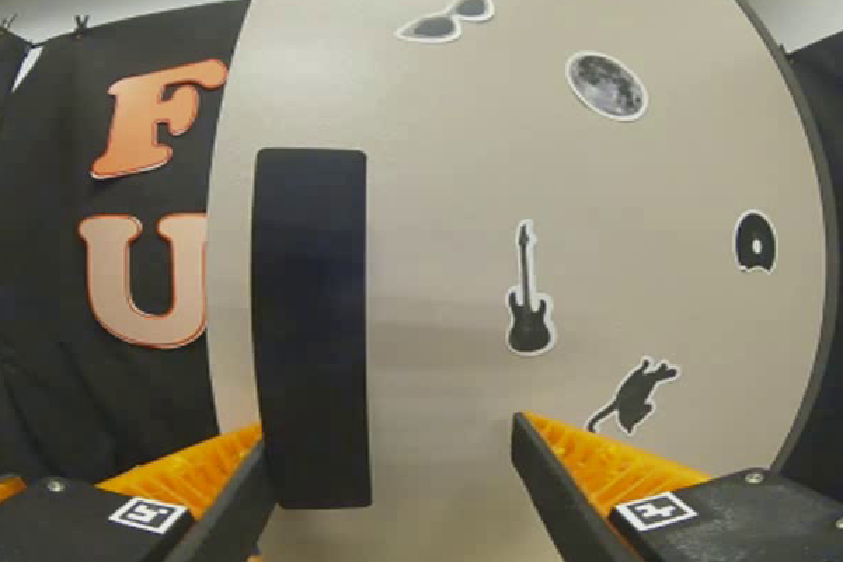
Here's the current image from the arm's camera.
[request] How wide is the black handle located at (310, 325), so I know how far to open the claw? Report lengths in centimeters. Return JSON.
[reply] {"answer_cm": 3.2}
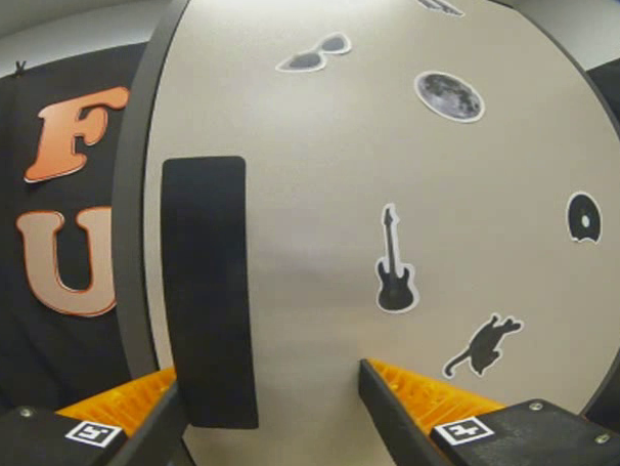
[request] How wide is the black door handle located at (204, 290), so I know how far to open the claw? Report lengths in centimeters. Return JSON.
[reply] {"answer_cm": 3.3}
